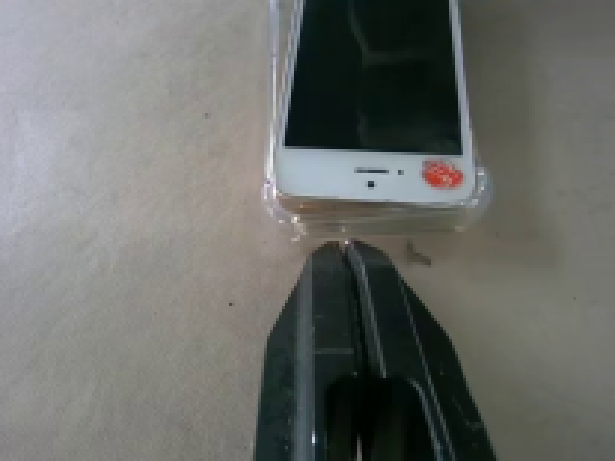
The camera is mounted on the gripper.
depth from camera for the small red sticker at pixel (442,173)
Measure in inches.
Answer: 4.0 inches
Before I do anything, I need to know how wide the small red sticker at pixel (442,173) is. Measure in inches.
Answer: 0.4 inches
